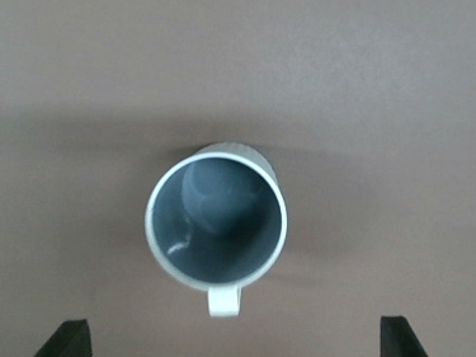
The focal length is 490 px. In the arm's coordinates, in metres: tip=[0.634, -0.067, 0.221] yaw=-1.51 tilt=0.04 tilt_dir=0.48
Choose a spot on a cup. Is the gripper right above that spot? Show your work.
Cup: pixel (216, 221)
Going straight down, the gripper lands at: (255, 203)
Error right in the picture ≈ -0.031 m
Error up in the picture ≈ -0.014 m
Picture right, in the arm's axes = (cos(yaw), sin(yaw)) = (cos(-1.51), sin(-1.51)) = (0.061, -0.998)
Picture up, in the arm's axes = (-sin(yaw), cos(yaw)) = (0.998, 0.061)
Move = error right × picture right + error up × picture up = -0.031 × (0.061, -0.998) + (-0.014) × (0.998, 0.061) = (-0.016, 0.030) m
Goal = tip + move = (0.634, -0.067) + (-0.016, 0.030) = (0.618, -0.037) m
Length of the move = √((-0.016)² + 0.030²) = 0.034 m
Lined up (within 0.02 m)? 0.034 ≥ 0.02, so no
